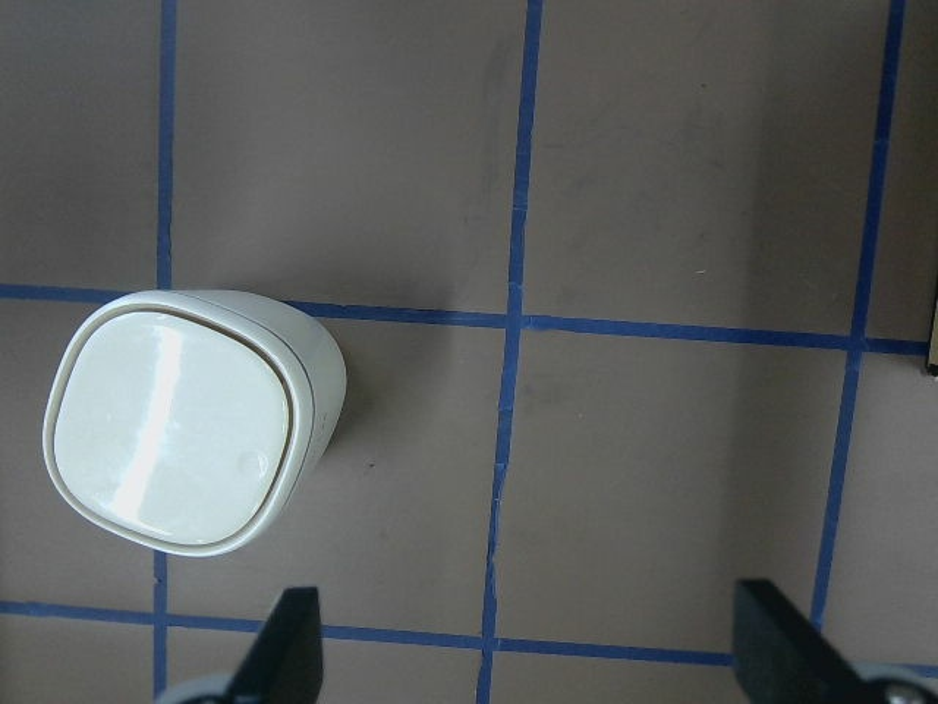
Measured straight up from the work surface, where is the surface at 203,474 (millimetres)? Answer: 135
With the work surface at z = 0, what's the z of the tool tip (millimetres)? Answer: 315
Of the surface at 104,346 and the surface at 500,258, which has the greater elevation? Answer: surface at 104,346
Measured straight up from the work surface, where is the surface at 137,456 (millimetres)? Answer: 136
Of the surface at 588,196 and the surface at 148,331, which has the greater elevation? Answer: surface at 148,331
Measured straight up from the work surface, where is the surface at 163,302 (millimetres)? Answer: 134
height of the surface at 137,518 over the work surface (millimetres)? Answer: 135
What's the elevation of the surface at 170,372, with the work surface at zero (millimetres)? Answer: 137
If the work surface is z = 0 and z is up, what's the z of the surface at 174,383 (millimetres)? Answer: 137
